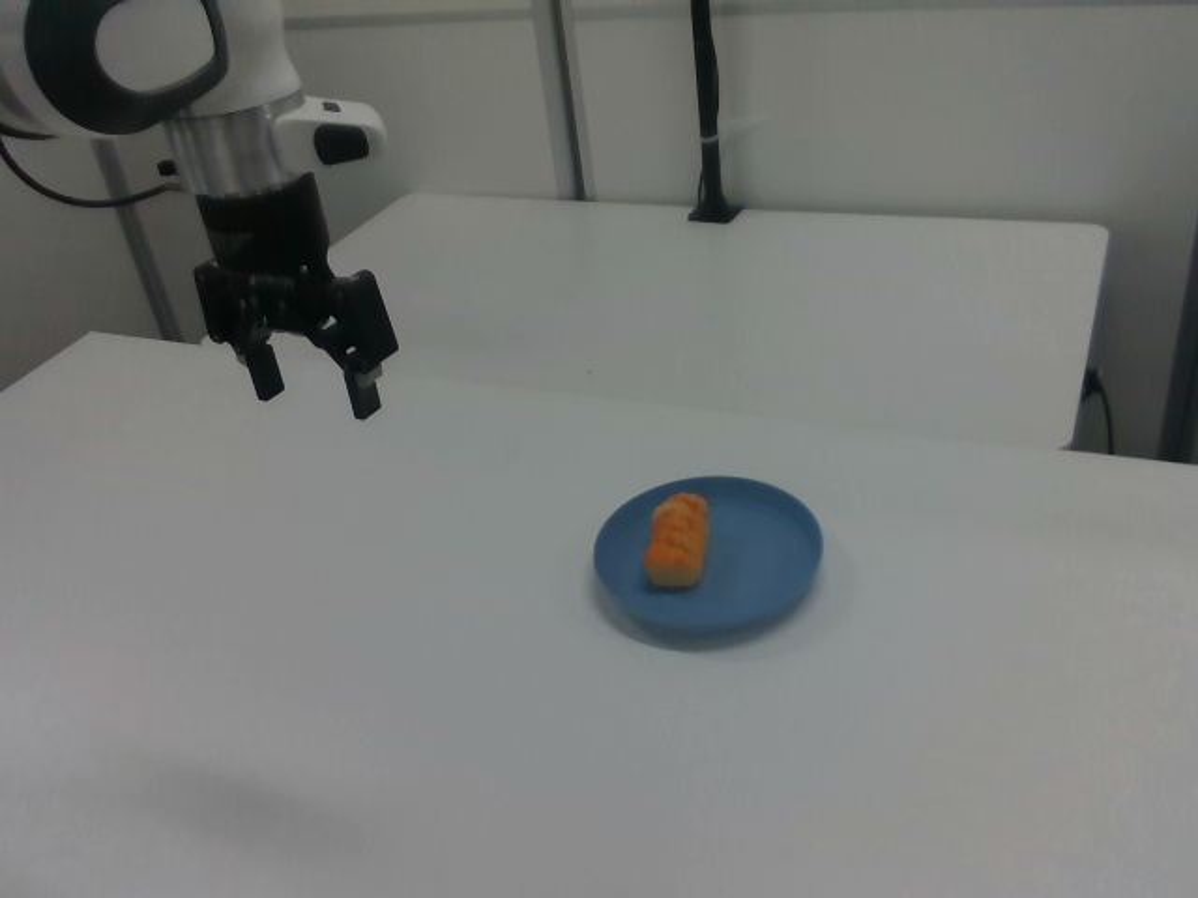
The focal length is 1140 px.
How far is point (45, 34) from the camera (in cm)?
56.3
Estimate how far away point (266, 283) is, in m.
0.757
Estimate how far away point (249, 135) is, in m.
0.675
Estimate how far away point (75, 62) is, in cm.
57.0
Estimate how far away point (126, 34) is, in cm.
58.1
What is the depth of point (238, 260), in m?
0.720
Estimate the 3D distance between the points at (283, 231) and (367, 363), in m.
0.099
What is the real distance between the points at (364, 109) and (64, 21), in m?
0.197
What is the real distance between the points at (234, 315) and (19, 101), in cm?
24.8
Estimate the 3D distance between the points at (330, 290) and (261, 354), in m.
0.107
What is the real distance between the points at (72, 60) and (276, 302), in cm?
21.1
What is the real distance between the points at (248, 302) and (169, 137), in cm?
12.1
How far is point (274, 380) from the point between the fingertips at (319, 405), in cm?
4.5
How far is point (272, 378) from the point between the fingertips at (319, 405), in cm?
4.5
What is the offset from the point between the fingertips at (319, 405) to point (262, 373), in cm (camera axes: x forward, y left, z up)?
0.7, 4.2, 2.3
